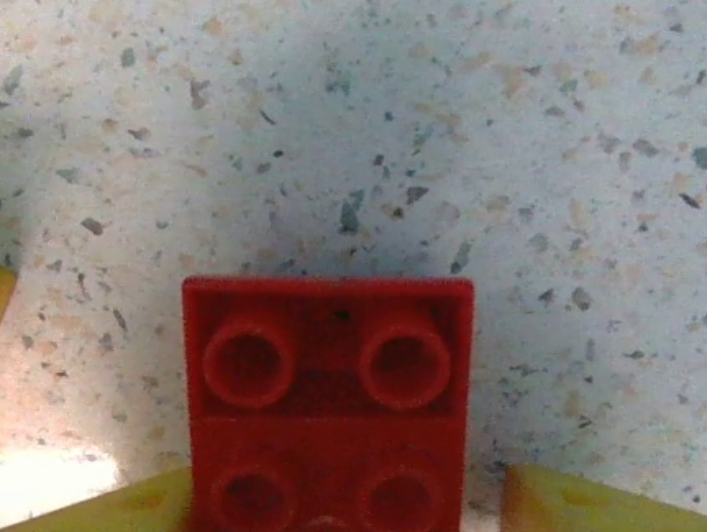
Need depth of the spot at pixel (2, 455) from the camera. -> around 9.5 cm
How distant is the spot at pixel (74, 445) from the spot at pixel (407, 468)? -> around 5.3 cm
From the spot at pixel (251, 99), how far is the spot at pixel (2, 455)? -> around 6.4 cm
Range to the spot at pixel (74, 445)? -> around 9.4 cm
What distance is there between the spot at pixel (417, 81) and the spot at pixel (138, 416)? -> around 6.1 cm
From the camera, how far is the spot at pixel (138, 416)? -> around 9.3 cm
